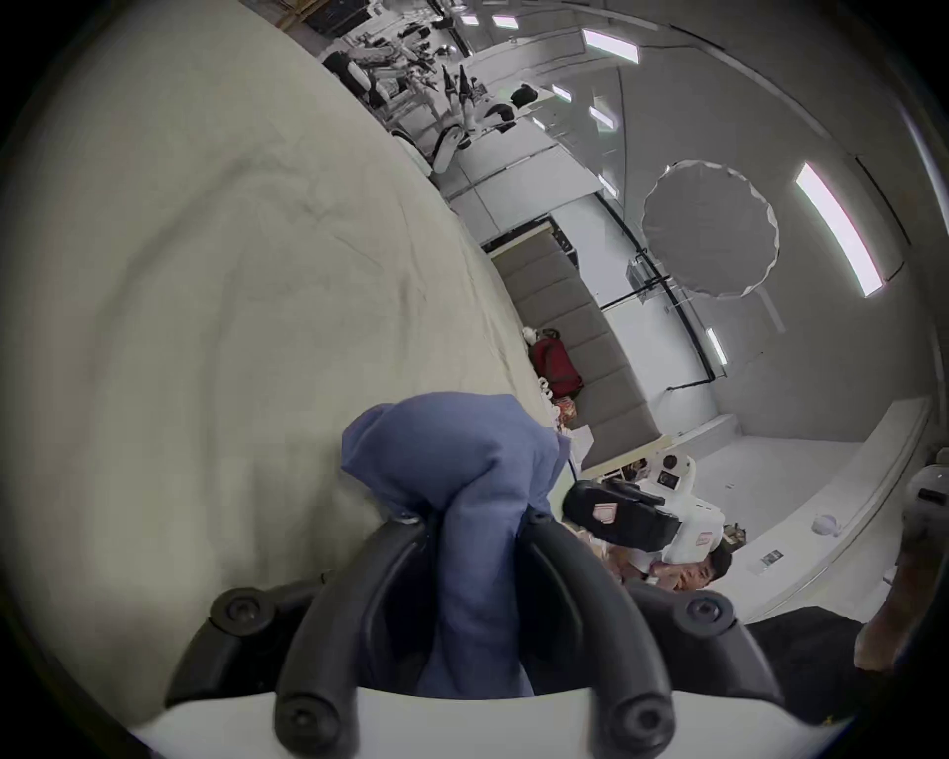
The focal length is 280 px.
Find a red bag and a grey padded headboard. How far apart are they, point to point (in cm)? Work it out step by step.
Red bag: pixel (551, 362), depth ≈ 101.4 cm
Grey padded headboard: pixel (548, 293), depth ≈ 121.1 cm
Difference in the image plane ≈ 33.2 cm
Depth difference = 121.1 − 101.4 = 19.7 cm
Straight-line distance = √(difference in the image plane² + depth difference²) = √(33.2² + 19.7²) = 38.6 cm
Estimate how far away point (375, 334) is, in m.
0.193
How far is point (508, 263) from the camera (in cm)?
133.2
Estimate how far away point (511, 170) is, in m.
2.736
